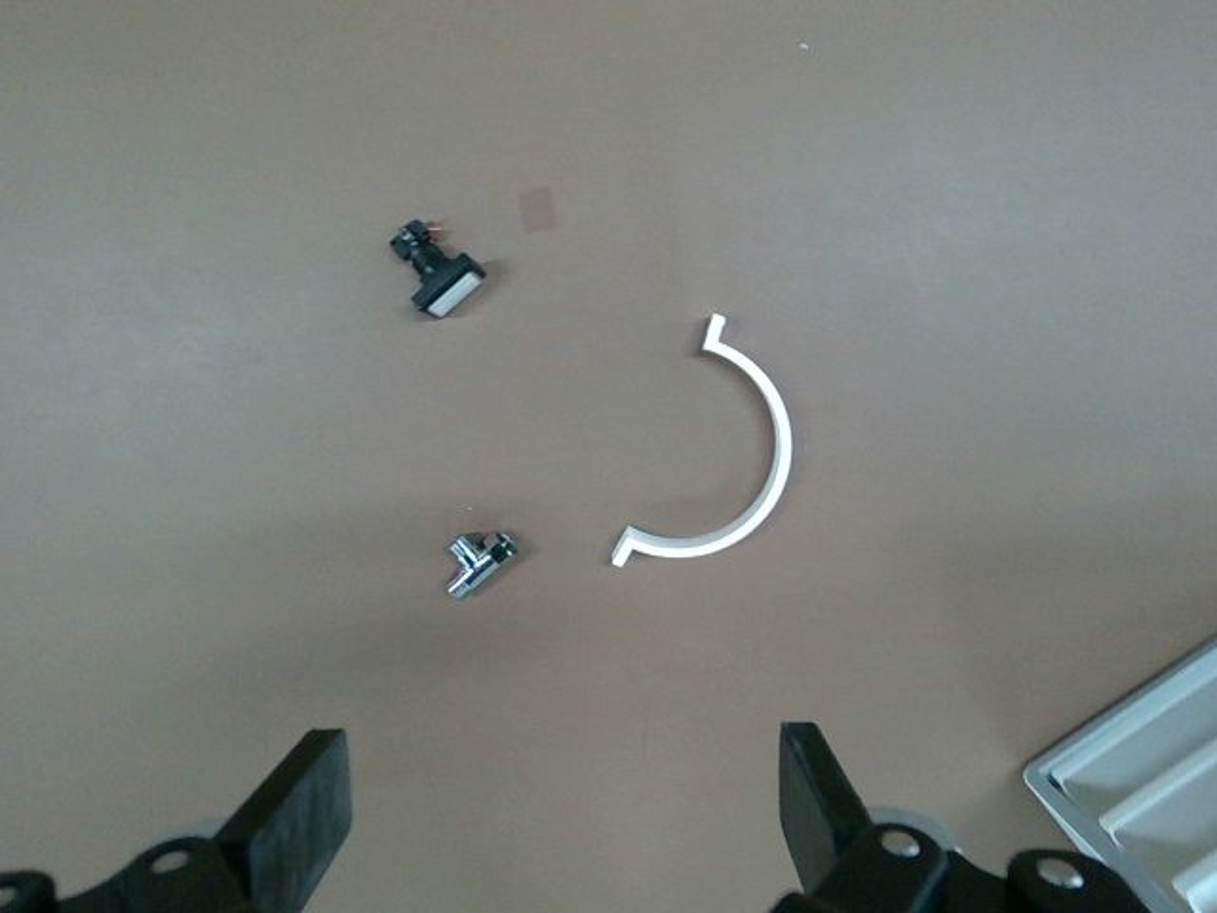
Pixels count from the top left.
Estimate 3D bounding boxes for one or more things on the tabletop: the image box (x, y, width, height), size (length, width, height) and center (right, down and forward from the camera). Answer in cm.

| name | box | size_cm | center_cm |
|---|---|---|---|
| silver metal tee fitting | [447, 533, 70, 66] | [6.2, 3.5, 1.8] | [-10.1, 7.6, 55.2] |

